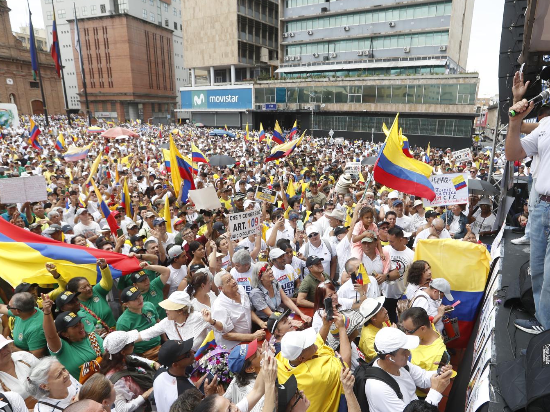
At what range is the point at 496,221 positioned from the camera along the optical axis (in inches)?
274

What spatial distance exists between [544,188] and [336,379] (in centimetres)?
223

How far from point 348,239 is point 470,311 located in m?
2.13

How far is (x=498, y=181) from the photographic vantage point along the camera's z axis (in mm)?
10934

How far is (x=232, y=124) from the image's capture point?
54005mm

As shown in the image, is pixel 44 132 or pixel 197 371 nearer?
pixel 197 371

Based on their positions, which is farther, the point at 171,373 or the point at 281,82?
the point at 281,82

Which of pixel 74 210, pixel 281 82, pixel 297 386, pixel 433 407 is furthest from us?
pixel 281 82

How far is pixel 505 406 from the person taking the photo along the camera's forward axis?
2.07 metres

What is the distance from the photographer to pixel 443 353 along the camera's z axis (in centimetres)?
363

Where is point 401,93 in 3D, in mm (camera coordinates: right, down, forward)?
(13861, -12257, 40240)

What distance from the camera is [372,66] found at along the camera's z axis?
45.6 m

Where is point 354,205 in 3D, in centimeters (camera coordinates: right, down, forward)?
(202, -1, 925)

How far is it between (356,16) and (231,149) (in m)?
31.0

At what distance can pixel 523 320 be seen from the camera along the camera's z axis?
2.83 m

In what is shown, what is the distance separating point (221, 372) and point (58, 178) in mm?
12707

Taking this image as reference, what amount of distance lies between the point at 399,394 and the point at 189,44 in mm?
62394

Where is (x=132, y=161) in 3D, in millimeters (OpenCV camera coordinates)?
(-6969, -2149, 19002)

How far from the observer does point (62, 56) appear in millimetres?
79054

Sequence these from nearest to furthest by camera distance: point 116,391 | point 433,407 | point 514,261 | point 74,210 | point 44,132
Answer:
point 433,407, point 116,391, point 514,261, point 74,210, point 44,132

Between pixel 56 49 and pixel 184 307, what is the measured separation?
99.1ft

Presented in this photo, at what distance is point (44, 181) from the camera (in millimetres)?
8380
